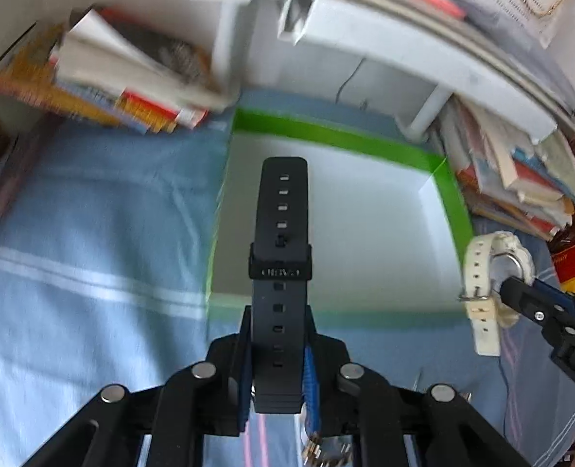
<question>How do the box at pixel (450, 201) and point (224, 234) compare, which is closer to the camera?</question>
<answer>Point (224, 234)</answer>
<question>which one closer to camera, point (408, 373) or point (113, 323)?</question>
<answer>Point (113, 323)</answer>
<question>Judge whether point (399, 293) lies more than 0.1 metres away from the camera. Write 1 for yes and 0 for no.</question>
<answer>1</answer>
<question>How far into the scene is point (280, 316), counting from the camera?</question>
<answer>0.094 metres</answer>
